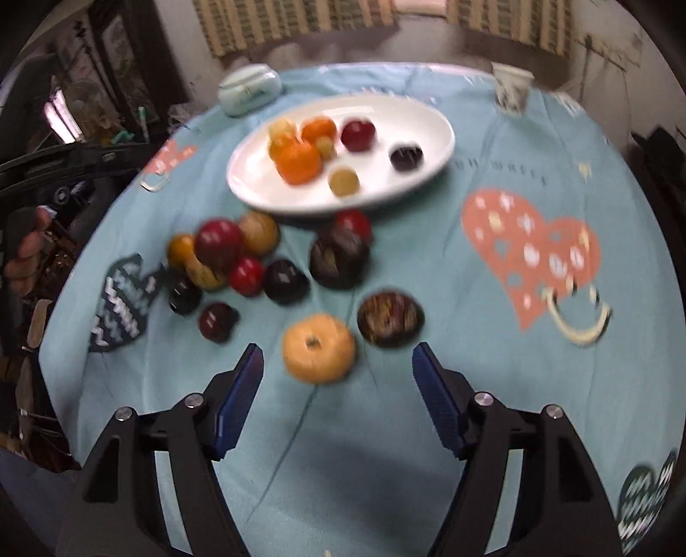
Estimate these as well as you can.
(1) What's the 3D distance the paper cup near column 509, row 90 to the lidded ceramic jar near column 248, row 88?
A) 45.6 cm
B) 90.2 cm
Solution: A)
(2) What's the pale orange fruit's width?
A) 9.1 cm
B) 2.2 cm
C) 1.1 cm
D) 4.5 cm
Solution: D)
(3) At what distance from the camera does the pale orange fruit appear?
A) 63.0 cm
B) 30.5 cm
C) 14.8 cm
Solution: C)
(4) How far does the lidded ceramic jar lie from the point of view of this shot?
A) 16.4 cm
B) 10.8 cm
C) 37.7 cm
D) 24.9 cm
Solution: C)
